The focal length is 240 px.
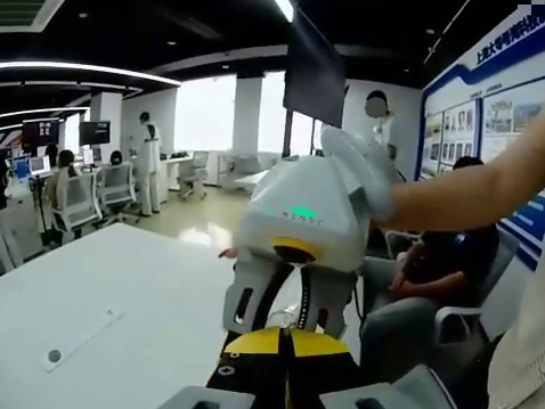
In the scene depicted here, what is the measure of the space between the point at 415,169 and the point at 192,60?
490.2 cm

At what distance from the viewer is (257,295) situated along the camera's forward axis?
0.162 metres

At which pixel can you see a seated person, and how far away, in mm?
(429, 272), 939 mm

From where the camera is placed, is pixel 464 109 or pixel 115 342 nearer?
pixel 115 342

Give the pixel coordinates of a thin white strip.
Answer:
(81, 340)

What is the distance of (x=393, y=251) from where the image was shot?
1.407 metres

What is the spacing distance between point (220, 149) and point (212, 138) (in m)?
0.338

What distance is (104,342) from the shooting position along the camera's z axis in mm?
381

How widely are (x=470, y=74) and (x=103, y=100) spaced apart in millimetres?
7473

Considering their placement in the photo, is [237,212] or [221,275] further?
[237,212]

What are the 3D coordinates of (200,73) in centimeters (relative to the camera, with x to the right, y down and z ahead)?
(-171.2, -305.6, 485.8)

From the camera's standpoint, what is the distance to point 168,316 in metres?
0.517

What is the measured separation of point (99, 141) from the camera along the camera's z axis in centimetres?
290.1

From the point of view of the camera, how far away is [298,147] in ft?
15.666

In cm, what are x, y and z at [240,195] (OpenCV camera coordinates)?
(-68.4, -19.4, 505.5)

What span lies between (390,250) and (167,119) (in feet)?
19.025

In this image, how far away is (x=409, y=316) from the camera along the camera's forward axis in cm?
79.2

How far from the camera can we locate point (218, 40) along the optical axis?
3361 millimetres

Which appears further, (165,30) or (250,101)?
(250,101)

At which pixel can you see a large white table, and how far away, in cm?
(87, 285), 56.4 cm
